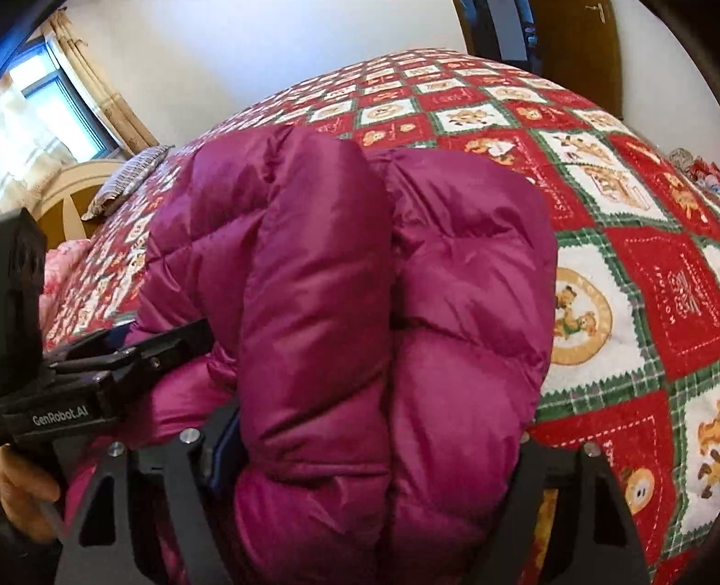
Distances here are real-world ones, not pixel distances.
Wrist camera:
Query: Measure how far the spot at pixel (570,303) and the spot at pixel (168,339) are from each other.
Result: About 19.7 centimetres.
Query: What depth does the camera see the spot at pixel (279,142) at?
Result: About 10.8 centimetres.
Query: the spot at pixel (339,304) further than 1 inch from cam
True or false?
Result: True.
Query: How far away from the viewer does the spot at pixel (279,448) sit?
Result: About 6.4 centimetres.
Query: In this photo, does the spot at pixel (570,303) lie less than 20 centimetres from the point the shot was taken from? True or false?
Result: True.
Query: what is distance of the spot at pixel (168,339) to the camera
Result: About 10.8 centimetres.
